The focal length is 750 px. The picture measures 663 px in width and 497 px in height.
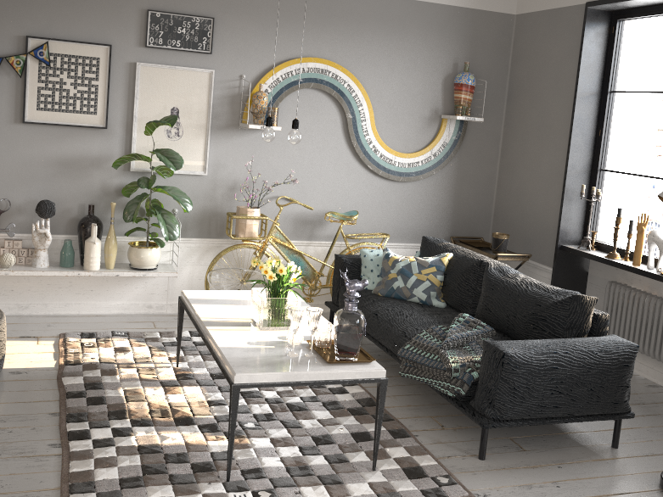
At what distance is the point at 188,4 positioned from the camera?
5.44 m

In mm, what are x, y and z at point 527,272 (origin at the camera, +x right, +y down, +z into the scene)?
(1604, 194, 6224)

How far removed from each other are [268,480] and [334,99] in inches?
135

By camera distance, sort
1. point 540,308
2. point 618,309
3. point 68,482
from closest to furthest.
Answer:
point 68,482, point 540,308, point 618,309

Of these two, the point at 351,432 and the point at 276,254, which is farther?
the point at 276,254

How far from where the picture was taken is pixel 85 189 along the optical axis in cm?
545

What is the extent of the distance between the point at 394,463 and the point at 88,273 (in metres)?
2.72

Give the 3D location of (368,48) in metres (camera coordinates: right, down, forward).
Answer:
(0.30, -1.62, 5.99)

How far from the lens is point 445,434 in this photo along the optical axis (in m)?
4.11

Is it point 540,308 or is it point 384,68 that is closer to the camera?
point 540,308

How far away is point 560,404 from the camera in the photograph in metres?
3.85

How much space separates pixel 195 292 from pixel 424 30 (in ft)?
10.0

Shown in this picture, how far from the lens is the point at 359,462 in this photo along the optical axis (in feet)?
12.0

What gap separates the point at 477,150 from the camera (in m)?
6.53

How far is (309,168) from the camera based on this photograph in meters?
6.02

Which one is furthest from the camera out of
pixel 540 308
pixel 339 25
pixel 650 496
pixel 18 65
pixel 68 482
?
pixel 339 25

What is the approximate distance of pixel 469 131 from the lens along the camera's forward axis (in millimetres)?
6465

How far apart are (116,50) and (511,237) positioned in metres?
3.55

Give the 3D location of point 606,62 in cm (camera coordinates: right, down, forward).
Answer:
(208, -141, 564)

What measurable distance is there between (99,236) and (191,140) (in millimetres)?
982

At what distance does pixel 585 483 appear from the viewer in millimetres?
3698

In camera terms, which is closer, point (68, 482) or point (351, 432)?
point (68, 482)

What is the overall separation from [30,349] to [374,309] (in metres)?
2.23
